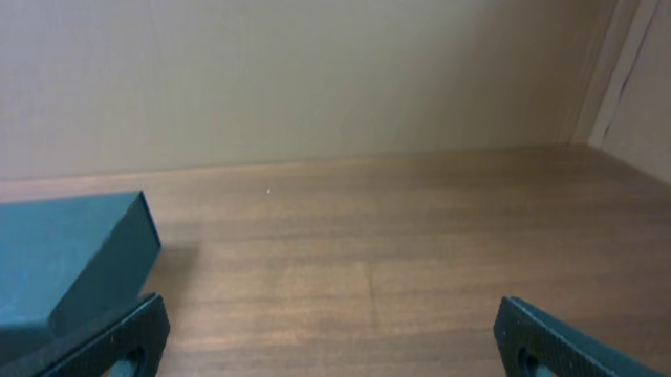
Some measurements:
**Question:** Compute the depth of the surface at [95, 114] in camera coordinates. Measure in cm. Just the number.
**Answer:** 57.2

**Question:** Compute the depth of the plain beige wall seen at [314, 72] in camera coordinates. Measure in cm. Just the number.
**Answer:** 56.7

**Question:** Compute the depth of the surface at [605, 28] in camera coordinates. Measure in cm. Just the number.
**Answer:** 56.9

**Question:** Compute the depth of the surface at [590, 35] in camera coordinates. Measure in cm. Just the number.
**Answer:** 57.1

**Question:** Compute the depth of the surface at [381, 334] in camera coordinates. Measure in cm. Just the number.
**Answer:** 30.3

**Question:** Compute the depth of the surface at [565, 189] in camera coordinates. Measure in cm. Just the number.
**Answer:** 51.3

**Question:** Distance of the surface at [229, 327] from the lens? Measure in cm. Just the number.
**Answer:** 31.5

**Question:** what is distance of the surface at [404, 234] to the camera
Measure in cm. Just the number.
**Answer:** 43.0

